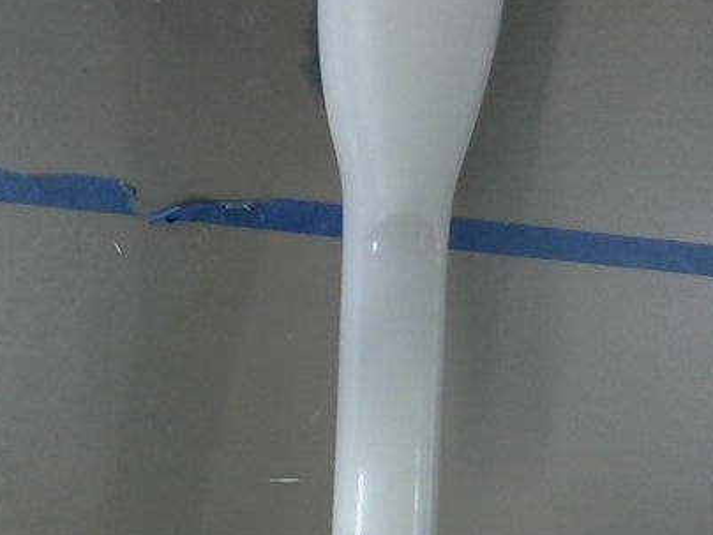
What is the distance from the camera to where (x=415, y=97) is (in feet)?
0.557

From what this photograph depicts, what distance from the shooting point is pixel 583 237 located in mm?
246

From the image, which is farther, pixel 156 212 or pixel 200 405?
pixel 200 405

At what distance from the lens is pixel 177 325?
0.240 metres

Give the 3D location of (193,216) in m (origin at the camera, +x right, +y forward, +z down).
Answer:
(-0.046, 0.229, -0.014)

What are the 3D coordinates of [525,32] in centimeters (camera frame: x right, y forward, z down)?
(4.5, 22.1, -6.3)

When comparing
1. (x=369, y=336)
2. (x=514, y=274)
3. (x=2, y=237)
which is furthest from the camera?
(x=514, y=274)

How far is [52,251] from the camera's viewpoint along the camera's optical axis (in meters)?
0.227

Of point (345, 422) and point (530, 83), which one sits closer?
point (345, 422)

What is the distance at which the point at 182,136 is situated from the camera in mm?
221

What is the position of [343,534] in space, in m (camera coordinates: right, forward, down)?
(-0.003, 0.181, 0.060)

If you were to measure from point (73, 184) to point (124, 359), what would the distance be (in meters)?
0.055

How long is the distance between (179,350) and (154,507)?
5.8cm

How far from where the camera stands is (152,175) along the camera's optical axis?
0.733ft

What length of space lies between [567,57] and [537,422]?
116mm

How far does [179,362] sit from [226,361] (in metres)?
0.014

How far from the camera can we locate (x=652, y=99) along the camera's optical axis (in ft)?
0.764

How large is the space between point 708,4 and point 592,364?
4.36 inches

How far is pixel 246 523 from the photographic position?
269 millimetres

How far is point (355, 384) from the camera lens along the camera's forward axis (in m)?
0.177

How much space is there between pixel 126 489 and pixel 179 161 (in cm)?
11.0

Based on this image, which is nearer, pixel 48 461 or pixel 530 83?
pixel 530 83

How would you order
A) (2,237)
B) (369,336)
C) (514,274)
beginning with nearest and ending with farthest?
(369,336) < (2,237) < (514,274)
